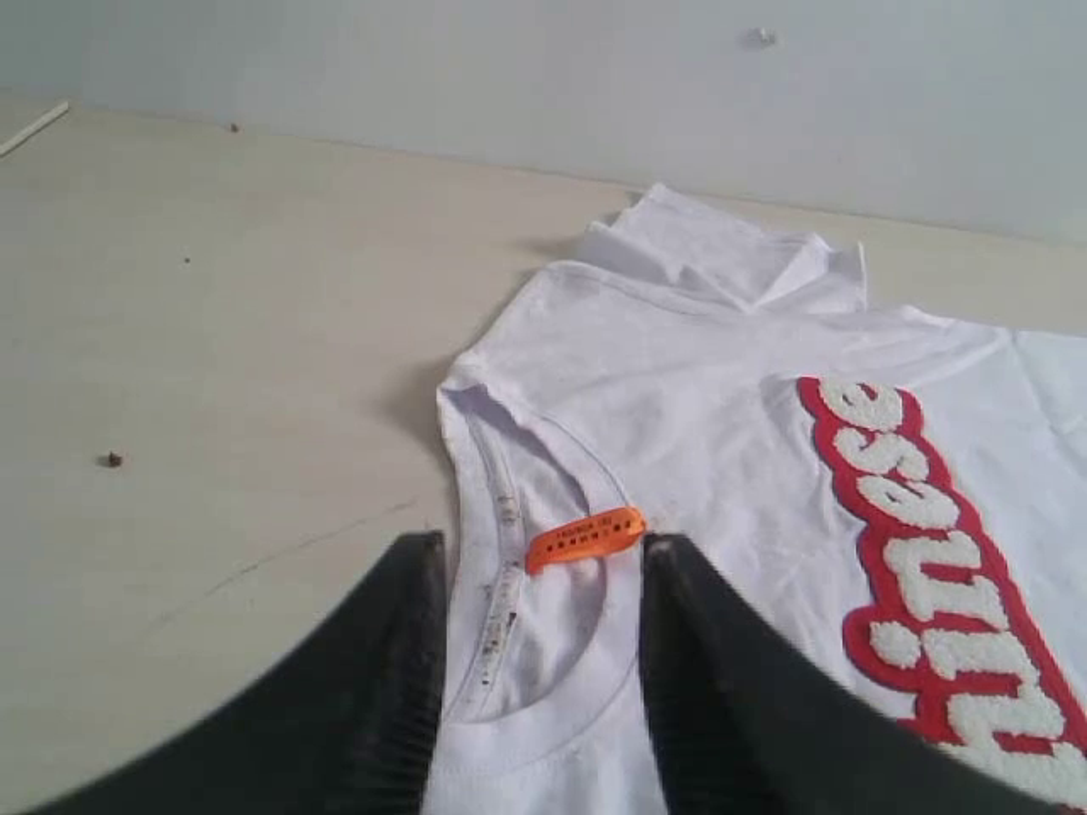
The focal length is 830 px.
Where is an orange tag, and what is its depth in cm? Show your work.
Location: (586, 539)
Opposite edges: (525, 558), (645, 521)
Size in pixels = √((645 − 525)² + (558 − 521)²) = 126 px
Real size ≈ 5.1 cm
Depth = focal length × real size ÷ size in pixels = 830 × 5.1 ÷ 126 = 33.6 cm
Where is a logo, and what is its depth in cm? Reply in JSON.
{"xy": [943, 561], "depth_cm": 37.0}
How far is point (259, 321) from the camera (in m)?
0.46
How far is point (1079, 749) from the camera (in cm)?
30.3
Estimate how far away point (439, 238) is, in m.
0.56
